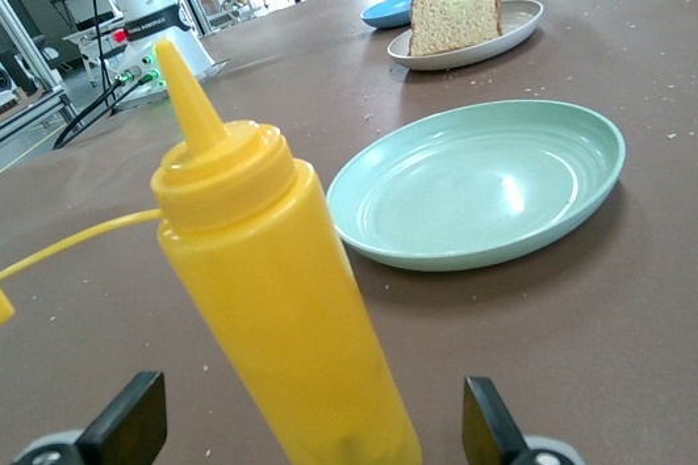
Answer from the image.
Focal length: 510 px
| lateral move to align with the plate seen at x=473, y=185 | Right: 0.098 m |
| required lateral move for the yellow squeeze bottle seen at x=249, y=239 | Left |
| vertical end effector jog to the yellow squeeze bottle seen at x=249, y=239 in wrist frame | Up: 0.055 m |
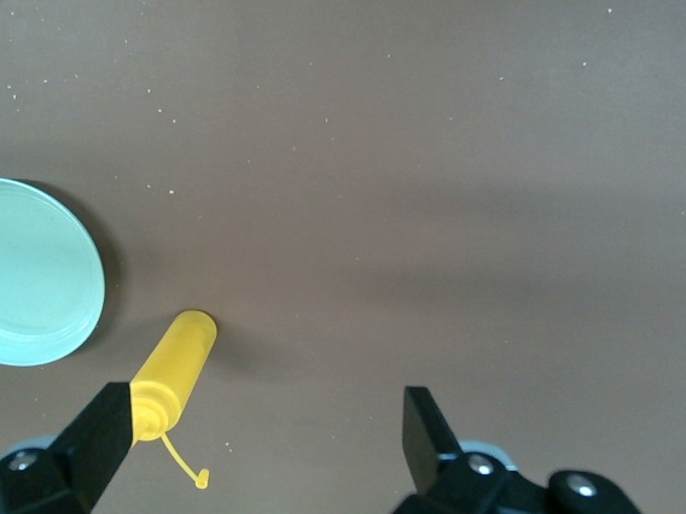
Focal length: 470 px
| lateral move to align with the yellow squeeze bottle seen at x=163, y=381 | Left: 0.097 m |
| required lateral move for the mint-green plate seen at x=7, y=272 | Left |
